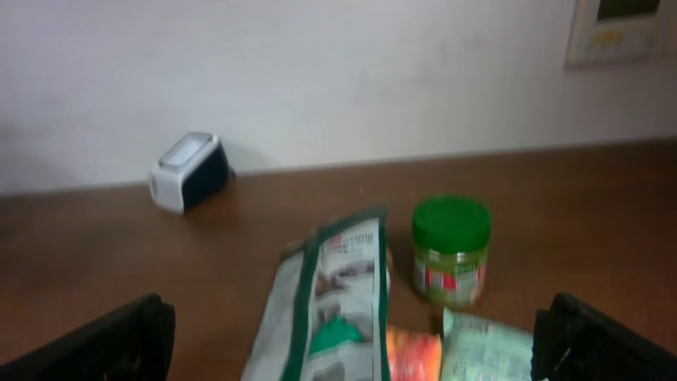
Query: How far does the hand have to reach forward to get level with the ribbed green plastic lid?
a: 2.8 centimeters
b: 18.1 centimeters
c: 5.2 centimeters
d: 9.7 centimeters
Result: b
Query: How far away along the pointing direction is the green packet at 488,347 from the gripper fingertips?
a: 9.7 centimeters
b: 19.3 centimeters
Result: a
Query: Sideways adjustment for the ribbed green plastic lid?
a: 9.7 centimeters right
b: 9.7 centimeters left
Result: a
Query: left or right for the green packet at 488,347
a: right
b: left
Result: a
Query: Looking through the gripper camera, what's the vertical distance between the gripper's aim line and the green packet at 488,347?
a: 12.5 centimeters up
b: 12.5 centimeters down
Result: b
